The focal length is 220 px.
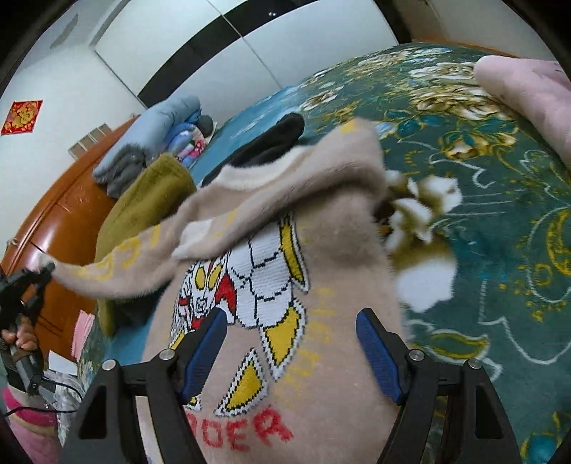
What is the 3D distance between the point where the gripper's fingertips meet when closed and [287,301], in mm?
35

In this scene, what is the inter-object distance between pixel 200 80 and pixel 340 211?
190.2cm

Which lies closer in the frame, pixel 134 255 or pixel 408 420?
pixel 408 420

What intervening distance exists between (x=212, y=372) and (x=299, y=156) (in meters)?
0.278

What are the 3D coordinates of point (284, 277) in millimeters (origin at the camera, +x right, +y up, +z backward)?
(-3, -20, -172)

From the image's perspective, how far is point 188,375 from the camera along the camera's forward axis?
0.064 metres

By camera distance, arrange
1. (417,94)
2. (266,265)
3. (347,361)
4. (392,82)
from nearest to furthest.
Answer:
(347,361)
(266,265)
(417,94)
(392,82)

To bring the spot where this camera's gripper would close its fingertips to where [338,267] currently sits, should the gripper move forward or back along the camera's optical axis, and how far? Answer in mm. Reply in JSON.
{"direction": "forward", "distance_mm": 21}

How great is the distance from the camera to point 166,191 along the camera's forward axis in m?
0.355

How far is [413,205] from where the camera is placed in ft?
0.536

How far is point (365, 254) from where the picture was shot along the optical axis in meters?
0.141

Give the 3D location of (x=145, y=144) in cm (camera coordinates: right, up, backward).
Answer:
(-64.4, 47.9, -74.0)

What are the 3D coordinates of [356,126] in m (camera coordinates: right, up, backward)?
(0.067, 0.125, -0.187)

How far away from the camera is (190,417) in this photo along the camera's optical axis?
0.137m

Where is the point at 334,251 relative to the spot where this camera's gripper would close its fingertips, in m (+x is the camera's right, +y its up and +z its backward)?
(0.030, 0.036, -0.020)

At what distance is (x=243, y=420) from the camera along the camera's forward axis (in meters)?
0.119

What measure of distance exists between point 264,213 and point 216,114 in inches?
71.56

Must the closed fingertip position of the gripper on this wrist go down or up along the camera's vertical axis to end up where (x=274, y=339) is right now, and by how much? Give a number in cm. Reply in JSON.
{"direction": "down", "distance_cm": 2.7}

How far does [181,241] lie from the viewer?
0.318 metres

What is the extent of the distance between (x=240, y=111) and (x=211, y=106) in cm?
25.5

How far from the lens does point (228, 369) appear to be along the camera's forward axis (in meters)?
0.155

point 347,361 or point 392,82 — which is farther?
point 392,82

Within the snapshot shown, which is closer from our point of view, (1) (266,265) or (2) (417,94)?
(1) (266,265)

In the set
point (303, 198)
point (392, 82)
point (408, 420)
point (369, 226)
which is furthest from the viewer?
point (392, 82)

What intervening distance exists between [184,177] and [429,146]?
1.297ft

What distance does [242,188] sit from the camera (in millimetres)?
321

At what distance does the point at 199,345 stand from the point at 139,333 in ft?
1.144
